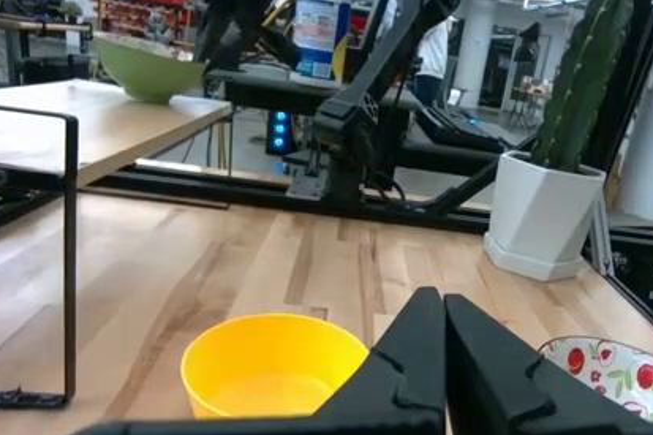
Q: Gripper needs to face the red-flowered bowl at column 647, row 386. What's the shift across and up/down in inches? Reply in plain English.
A: Just 6.9 inches right and 7.5 inches down.
Q: Forward distance along the approach axis, fingertips to the yellow bowl at column 267, row 363 in inches? Reply in plain English.
A: About 9.7 inches, forward only.
Q: how far left-right is the yellow bowl at column 267, row 363 relative to the hand
Measure in inches. Reply in plain English.
A: Roughly 4.6 inches left.
Q: Let me know the depth of the red-flowered bowl at column 647, row 386. Measure in inches. Reply in plain English.
A: Depth: 15.1 inches.
Q: vertical offset, wrist-cam image, gripper line to the yellow bowl at column 267, row 363
Measure in inches. Reply in plain English.
A: Around 7.3 inches down, I think.
